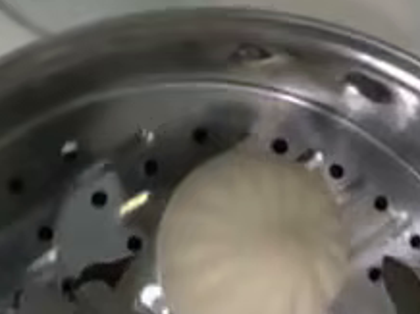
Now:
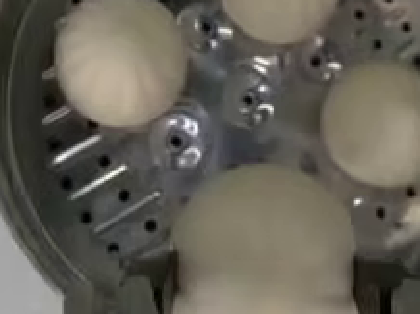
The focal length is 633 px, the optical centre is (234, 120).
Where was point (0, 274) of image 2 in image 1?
out of view
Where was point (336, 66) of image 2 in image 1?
out of view
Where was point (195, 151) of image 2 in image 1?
out of view
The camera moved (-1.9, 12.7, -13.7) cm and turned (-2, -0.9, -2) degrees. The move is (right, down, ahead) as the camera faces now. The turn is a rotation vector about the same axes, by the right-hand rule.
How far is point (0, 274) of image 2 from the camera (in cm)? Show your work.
In image 1: out of view, so can't triangulate
Estimated depth ≈ 47.6 cm
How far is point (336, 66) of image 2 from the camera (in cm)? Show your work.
In image 1: out of view, so can't triangulate
Estimated depth ≈ 39.7 cm
